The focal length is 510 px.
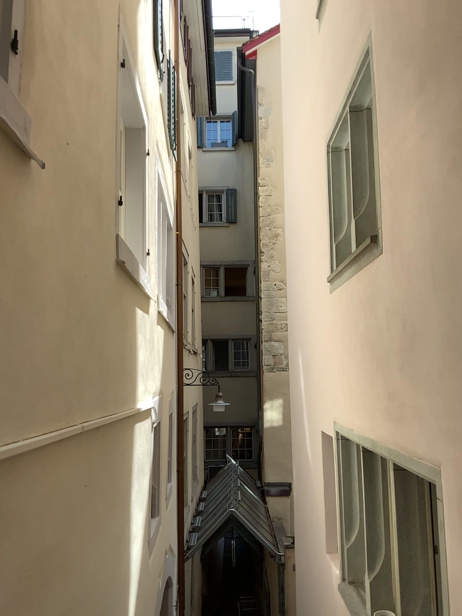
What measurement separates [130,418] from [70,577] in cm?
135

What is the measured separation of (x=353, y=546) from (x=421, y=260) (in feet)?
9.60

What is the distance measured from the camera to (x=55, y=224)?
1.98 metres

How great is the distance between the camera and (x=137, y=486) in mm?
3502

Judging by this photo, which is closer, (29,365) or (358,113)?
(29,365)

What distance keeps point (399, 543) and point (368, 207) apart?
219 centimetres

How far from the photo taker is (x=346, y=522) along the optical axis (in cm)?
461

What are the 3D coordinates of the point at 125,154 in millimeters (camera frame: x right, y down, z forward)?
(-916, -1305, 4395)

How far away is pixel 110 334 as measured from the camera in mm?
2902

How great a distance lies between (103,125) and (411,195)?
1.63m

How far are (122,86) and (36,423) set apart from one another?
11.0 feet

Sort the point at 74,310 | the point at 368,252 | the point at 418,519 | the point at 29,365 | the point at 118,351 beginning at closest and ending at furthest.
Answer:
the point at 29,365 < the point at 74,310 < the point at 418,519 < the point at 118,351 < the point at 368,252

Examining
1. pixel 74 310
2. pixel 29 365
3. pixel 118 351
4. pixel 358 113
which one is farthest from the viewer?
pixel 358 113

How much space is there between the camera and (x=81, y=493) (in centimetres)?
226

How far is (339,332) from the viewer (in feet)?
14.3

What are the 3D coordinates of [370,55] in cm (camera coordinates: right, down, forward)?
(88, -159, 324)

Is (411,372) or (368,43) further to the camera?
(368,43)

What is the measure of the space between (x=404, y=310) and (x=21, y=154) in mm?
2004

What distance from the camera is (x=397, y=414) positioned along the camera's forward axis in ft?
9.39

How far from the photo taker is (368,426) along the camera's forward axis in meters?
3.47

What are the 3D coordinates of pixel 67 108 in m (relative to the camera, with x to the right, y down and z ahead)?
(-0.69, -0.83, 2.14)

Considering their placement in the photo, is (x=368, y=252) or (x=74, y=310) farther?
(x=368, y=252)

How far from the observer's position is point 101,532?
2.60 metres
